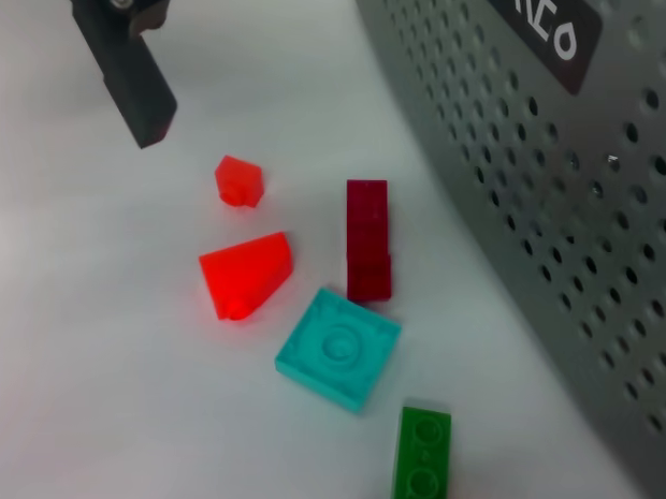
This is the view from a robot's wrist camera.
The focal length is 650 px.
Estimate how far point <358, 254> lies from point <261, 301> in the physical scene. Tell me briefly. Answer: About 0.038 m apart.
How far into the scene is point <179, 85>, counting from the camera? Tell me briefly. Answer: Close to 0.291 m.
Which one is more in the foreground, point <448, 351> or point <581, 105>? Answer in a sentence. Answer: That would be point <581, 105>.
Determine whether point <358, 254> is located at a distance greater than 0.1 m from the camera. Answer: Yes
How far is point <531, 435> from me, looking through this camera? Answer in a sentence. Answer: I'd say 0.210 m.
